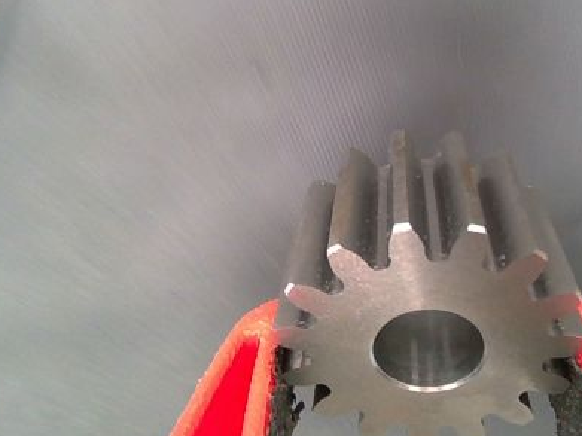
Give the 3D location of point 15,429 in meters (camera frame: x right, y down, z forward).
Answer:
(-0.083, 0.064, 0.191)

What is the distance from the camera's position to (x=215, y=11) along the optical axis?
0.416 ft

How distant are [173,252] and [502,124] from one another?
0.09m

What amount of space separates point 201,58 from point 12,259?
76mm

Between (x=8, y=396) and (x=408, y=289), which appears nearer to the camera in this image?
(x=408, y=289)

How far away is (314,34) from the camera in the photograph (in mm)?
128

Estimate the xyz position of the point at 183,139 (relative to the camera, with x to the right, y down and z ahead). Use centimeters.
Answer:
(-2.6, -1.9, 14.4)

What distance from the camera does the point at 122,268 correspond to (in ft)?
0.53

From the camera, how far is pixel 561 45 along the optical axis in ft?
0.40

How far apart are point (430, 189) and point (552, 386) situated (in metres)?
0.03

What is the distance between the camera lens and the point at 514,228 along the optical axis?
7.1 centimetres

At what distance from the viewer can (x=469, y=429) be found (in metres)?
0.08

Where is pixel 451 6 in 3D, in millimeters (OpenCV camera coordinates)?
(36, -47, 121)

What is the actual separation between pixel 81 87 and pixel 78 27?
14mm

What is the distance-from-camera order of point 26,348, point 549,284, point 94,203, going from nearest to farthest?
point 549,284, point 94,203, point 26,348

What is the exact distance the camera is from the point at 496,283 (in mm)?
69

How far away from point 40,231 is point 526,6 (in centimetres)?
13.2

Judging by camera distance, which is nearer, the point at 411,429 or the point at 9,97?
the point at 411,429

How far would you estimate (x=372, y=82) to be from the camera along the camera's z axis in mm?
132

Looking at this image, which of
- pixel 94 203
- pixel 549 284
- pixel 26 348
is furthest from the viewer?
pixel 26 348

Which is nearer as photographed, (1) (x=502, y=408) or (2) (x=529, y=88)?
(1) (x=502, y=408)

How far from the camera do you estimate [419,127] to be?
137 mm
